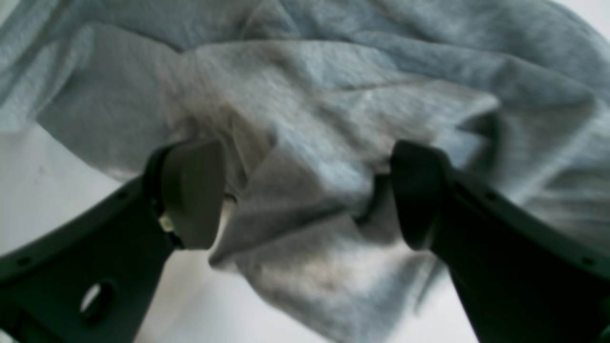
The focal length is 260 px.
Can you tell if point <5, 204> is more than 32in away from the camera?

no

